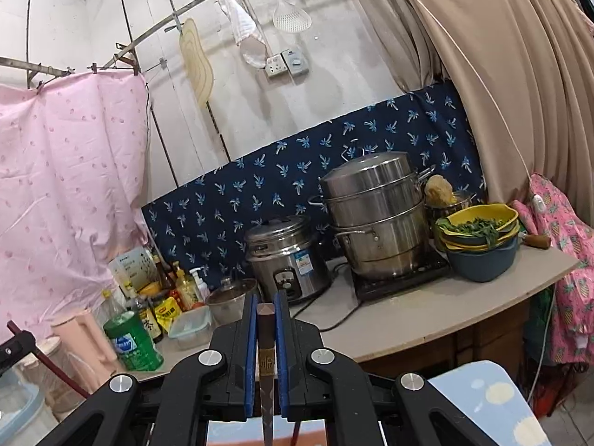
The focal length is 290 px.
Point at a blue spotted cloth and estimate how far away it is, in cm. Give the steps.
Position in the image: (199, 225)
Opposite edges: (293, 135), (340, 255)
Apparent size = sqrt((340 - 293)**2 + (255 - 135)**2) = 129 px
True size ~ 51.9 cm
Depth = focal length * true size / apparent size = 290 * 51.9 / 129 = 116.7 cm
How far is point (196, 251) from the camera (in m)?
1.299
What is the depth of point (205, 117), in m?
1.226
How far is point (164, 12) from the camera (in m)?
1.130
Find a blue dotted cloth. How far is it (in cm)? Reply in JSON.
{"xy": [480, 389], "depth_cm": 33.6}
